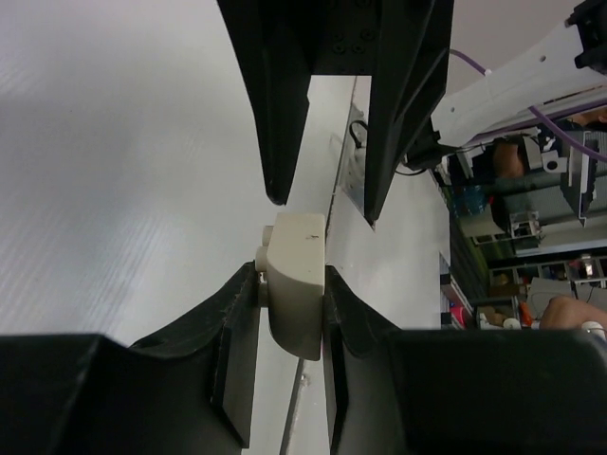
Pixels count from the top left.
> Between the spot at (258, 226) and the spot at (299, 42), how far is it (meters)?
Roughly 0.242 meters
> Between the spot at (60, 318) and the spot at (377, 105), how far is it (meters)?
Roughly 0.222 meters
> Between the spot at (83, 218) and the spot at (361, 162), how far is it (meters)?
Roughly 0.482 meters
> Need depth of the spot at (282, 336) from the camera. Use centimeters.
Roughly 13.0 centimeters
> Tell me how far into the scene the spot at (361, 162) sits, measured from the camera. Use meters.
Roughly 0.649 meters
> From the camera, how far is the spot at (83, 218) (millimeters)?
Roughly 249 millimeters
